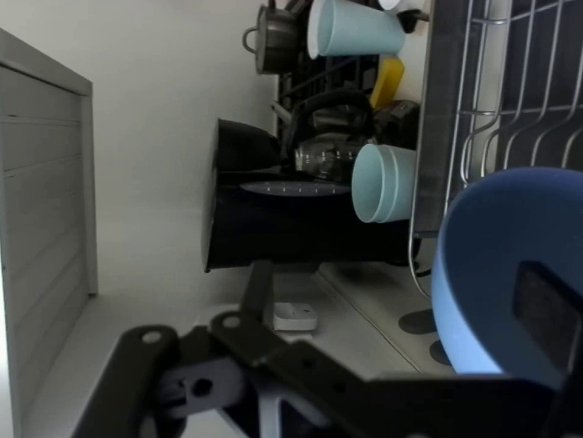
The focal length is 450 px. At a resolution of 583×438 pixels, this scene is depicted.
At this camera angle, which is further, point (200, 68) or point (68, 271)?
point (200, 68)

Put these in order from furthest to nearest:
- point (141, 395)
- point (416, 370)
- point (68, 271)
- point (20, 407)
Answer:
point (68, 271)
point (416, 370)
point (20, 407)
point (141, 395)

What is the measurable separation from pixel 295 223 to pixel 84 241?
1.067 feet

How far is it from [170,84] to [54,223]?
1.10 metres

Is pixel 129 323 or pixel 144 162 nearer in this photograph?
pixel 129 323

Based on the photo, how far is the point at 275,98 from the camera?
160.1cm

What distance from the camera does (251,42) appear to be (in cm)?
133.7

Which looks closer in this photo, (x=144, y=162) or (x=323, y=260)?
(x=323, y=260)

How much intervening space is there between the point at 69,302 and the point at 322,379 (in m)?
0.58

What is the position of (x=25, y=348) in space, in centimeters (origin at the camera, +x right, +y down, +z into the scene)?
(-23.5, 11.5, 40.5)

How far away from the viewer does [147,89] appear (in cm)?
149.2

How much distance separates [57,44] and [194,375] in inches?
61.64

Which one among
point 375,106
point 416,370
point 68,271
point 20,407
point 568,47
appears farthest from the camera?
point 375,106

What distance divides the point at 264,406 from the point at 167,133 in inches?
60.45

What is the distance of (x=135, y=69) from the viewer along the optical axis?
4.816ft

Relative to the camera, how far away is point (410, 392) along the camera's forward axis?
0.284 ft

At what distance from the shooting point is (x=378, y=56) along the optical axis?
821 millimetres

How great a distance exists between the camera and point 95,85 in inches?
57.01

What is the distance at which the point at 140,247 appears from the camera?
103.6cm

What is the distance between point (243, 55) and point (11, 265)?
4.338 ft

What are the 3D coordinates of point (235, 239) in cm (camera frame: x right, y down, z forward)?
(-7.5, 2.7, 60.0)

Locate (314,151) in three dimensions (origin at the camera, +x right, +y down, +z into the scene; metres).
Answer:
(0.034, -0.100, 0.658)

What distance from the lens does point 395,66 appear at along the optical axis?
735 mm
